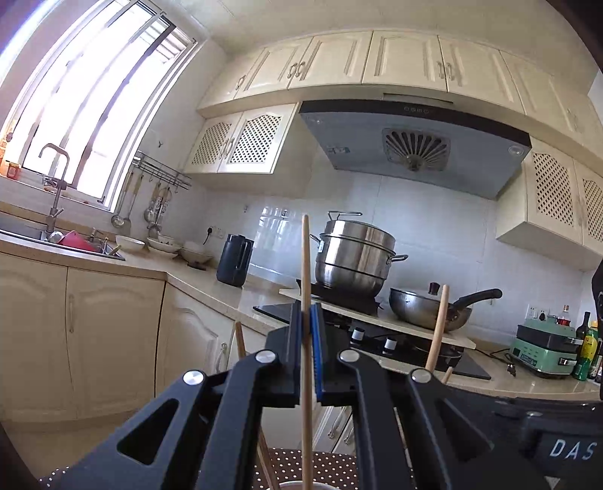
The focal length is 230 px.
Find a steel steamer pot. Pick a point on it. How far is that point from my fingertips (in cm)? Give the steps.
Where the fingertips would meet: pixel (303, 312), depth ≈ 13.1 cm
Steel steamer pot: pixel (354, 257), depth ≈ 75.9 cm
Ahead = object depth - fingertip depth = 75.9 - 13.1 = 62.8 cm
Right of the fingertips ≈ 17.1 cm
Down from the fingertips ≈ -1.7 cm
Total distance = √(ahead² + right² + down²) = √(62.8² + 17.1² + (-1.7)²) = 65.1 cm
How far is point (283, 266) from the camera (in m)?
1.311
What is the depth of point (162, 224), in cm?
129.4
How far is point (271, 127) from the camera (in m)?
1.085
